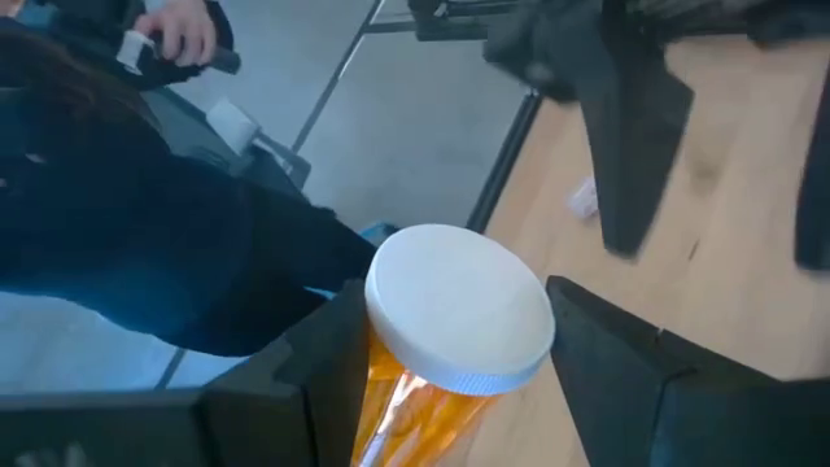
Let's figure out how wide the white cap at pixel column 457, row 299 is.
Roughly 4.2 centimeters

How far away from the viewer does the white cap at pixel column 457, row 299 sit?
Roughly 9.3 centimeters

